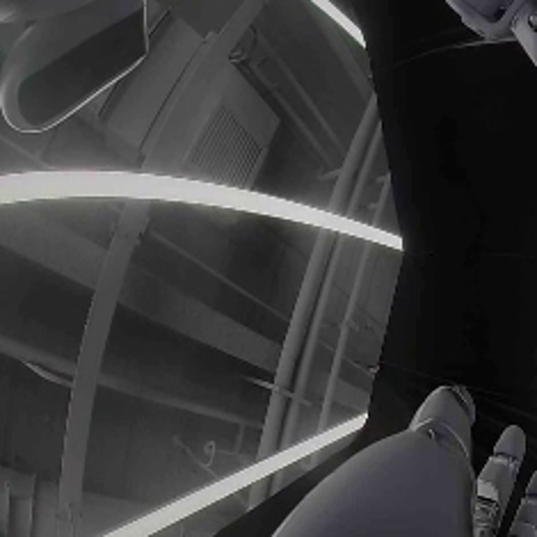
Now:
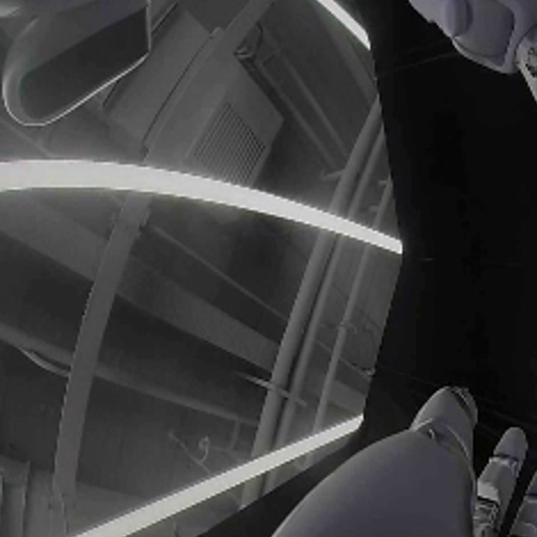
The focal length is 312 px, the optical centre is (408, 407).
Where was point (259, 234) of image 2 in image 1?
[258, 236]
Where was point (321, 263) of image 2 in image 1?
[321, 263]
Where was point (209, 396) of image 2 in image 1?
[213, 400]
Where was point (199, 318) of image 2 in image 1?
[202, 323]
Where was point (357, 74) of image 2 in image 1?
[352, 72]
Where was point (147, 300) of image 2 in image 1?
[148, 307]
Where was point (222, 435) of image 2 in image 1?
[227, 438]
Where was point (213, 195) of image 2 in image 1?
[212, 198]
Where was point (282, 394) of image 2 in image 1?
[286, 395]
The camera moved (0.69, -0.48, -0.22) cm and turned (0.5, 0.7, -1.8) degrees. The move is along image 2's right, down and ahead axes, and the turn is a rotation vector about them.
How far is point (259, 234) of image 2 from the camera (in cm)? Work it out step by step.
Same point in image 1: (258, 236)
Lens distortion: too large to triangulate
Depth by eye ~ 218.2 cm
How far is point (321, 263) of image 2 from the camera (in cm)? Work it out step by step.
Same point in image 1: (321, 263)
Lens distortion: too large to triangulate
Depth by eye ~ 226.4 cm
